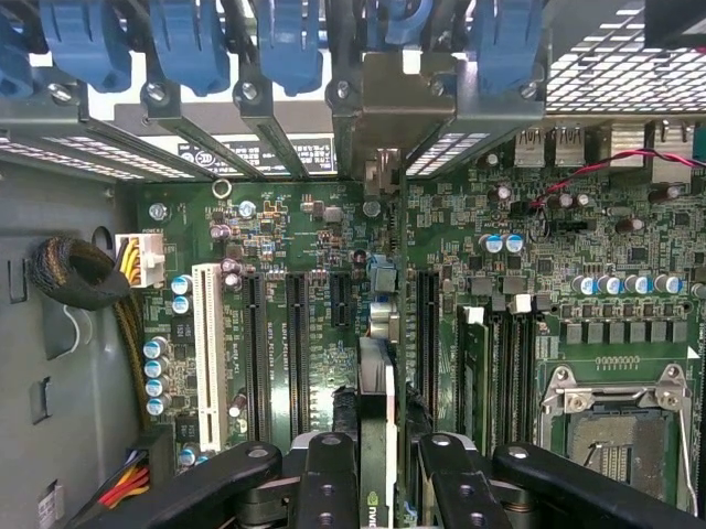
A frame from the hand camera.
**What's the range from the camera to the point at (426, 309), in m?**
0.206 m, roughly.

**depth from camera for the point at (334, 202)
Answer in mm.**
Around 204 mm.

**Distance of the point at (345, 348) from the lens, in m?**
Estimated at 0.209 m.

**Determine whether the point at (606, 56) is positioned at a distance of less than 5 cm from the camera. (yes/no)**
No.

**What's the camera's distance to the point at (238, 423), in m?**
Somewhere near 0.209 m.

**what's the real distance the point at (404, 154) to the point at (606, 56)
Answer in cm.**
Looks like 6.0 cm.

